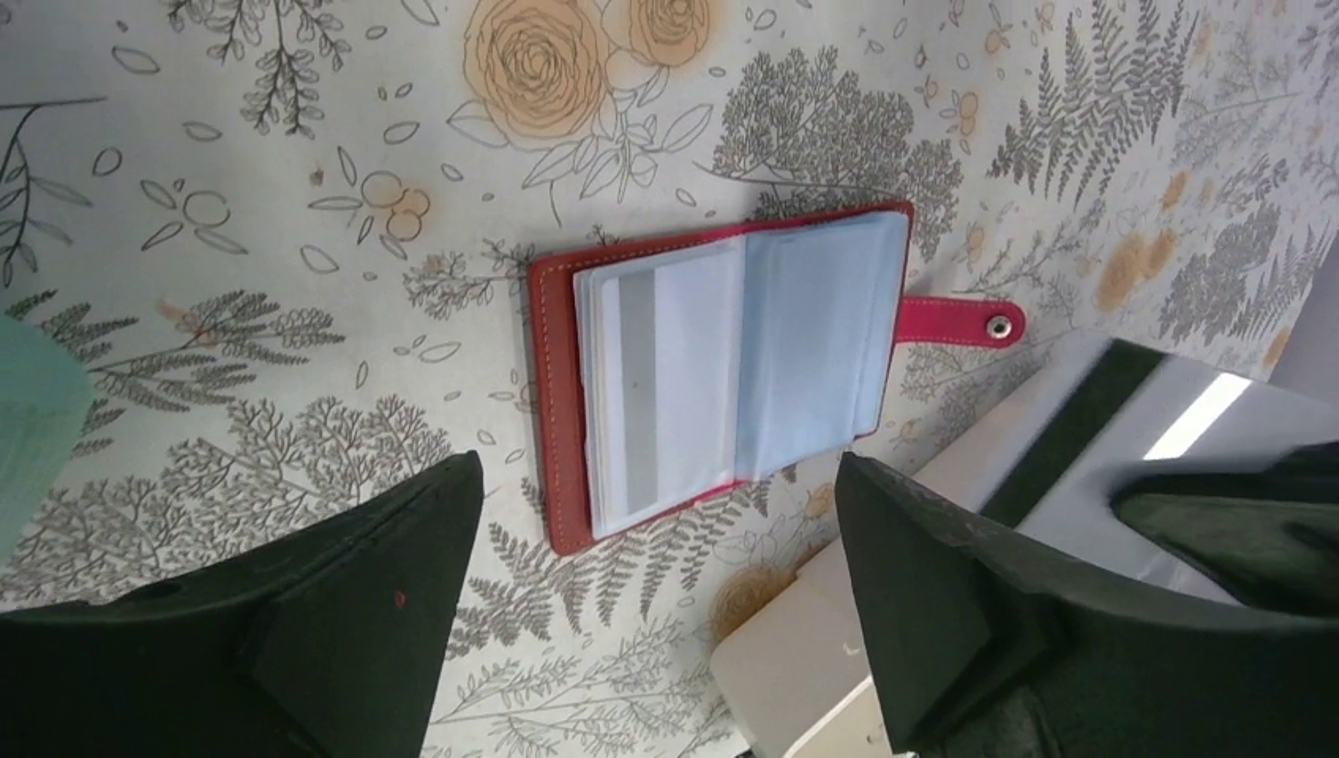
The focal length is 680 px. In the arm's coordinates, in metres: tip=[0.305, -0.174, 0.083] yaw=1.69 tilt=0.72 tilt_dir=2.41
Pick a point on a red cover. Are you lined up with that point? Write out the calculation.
Red cover: pixel (937, 319)
Spot straight below the gripper: (540, 371)
Gap right in the picture ≈ 0.176 m
Gap up in the picture ≈ -0.014 m, ignoring height (the point only appears above the landing spot because of the viewpoint)
Picture right, in the arm's axes = (cos(yaw), sin(yaw)) = (cos(1.69), sin(1.69)) = (-0.119, 0.993)
Picture up, in the arm's axes = (-sin(yaw), cos(yaw)) = (-0.993, -0.119)
Move = gap right × picture right + gap up × picture up = 0.176 × (-0.119, 0.993) + (-0.014) × (-0.993, -0.119) = (-0.007, 0.176) m
Target = tip + move = (0.305, -0.174) + (-0.007, 0.176) = (0.298, 0.002) m
Length of the move = √((-0.007)² + 0.176²) = 0.176 m
Lined up (within 0.02 m)? 0.176 ≥ 0.02, so no
